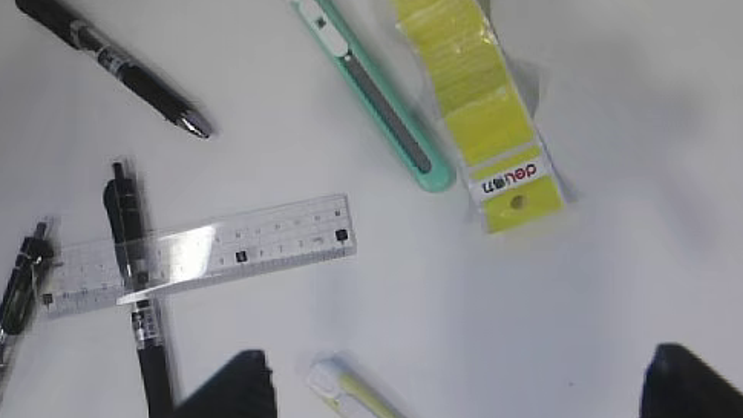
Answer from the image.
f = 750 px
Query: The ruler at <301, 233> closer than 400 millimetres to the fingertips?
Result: yes
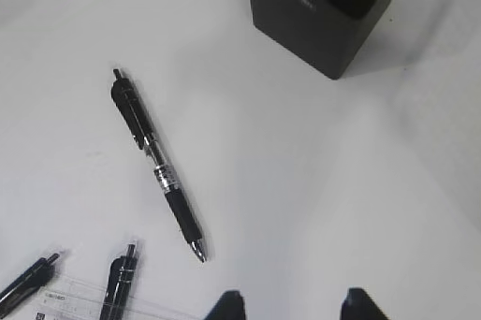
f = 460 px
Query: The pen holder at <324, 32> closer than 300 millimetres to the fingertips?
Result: yes
